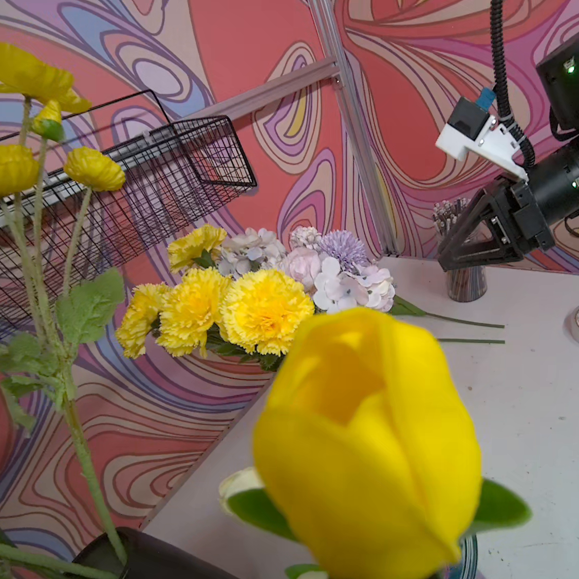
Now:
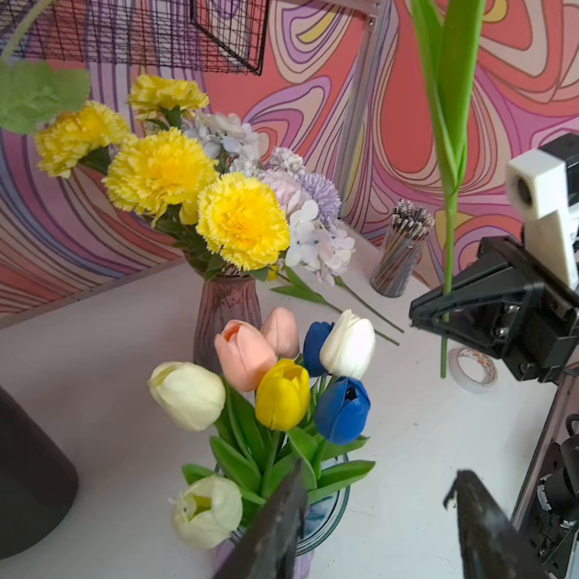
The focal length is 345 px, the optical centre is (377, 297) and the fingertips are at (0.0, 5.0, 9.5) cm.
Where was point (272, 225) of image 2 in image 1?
[288, 301]
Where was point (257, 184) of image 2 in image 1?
[265, 273]
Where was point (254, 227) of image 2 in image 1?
[274, 311]
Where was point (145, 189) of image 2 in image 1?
[184, 331]
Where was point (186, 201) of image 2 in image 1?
[217, 322]
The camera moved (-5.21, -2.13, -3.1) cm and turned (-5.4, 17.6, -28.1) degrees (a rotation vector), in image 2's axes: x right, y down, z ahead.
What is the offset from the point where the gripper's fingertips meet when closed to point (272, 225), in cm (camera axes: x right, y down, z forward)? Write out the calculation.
In image 1: (288, 301)
Lens distortion: small
Without the rotation = (288, 301) rotated by (5.4, -17.6, 28.1) degrees = (183, 191)
Shift in x = 183 - 272 = -89 px
Pixels from centre = 183 - 377 = -194 px
Depth = (focal length · move right - pixels from centre · move ahead) / shift = (345 · (-5.21) - (-194) · (-3.1)) / (-89) = (-1797.45 - 601.4) / (-89) = -2398.85 / (-89) = 27.0 cm
Right of the camera ≈ -8.3 cm
Down from the camera ≈ -5.3 cm
From the fingertips = (right, down, depth) - fingertips = (-8.3, -5.3, 27.0) - (0.0, 5.0, 9.5) = (-8.3, -10.3, 17.5) cm
Would the fingertips close on that exact spot? no
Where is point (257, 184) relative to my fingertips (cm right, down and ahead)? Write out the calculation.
In image 1: (265, 273)
Lens distortion: small
Without the rotation = (265, 273) rotated by (5.4, -17.6, 28.1) degrees = (171, 147)
Shift in x = 171 - 257 = -86 px
Pixels from centre = 171 - 377 = -206 px
Depth = (focal length · move right - pixels from centre · move ahead) / shift = (345 · (-5.21) - (-206) · (-3.1)) / (-86) = (-1797.45 - 638.6) / (-86) = -2436.05 / (-86) = 28.3 cm
Right of the camera ≈ -9.9 cm
Down from the camera ≈ -8.8 cm
From the fingertips = (right, down, depth) - fingertips = (-9.9, -8.8, 28.3) - (0.0, 5.0, 9.5) = (-9.9, -13.8, 18.8) cm
Would the fingertips close on that exact spot? no
